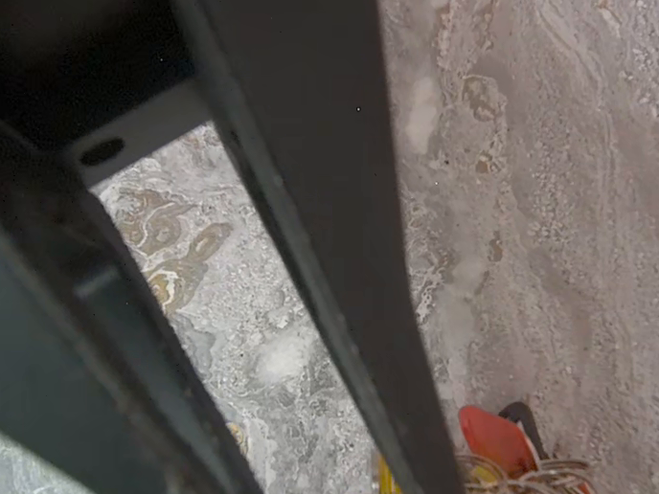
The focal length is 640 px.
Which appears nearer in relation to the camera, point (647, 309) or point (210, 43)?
point (210, 43)

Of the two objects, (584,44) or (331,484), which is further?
(584,44)

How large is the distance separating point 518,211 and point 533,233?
0.010 m

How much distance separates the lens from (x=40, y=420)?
0.061 meters

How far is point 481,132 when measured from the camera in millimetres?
270

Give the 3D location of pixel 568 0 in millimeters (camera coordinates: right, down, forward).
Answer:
(105, -98, 288)

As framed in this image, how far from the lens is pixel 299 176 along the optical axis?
6.4 cm

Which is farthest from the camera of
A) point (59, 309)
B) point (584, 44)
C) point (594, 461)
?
point (584, 44)

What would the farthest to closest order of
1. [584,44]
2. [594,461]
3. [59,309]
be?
[584,44]
[594,461]
[59,309]

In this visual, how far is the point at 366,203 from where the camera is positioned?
6.6 centimetres

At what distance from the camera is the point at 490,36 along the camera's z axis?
11.25 inches

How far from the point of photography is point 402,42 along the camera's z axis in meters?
0.289

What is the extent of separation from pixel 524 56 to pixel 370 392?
0.241m

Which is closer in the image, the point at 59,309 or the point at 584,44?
the point at 59,309

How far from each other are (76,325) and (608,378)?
213 mm

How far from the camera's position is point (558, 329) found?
0.237 meters

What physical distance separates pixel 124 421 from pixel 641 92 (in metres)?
0.265

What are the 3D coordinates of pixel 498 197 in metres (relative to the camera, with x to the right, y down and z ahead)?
(0.069, -0.017, 0.259)

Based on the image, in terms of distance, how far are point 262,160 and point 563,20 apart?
25.9cm

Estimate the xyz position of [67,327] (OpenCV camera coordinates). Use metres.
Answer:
(-0.024, 0.007, 0.061)

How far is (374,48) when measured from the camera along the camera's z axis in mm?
64

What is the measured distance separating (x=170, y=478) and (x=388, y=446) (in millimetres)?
24

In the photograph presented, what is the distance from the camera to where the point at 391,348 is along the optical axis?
0.227ft
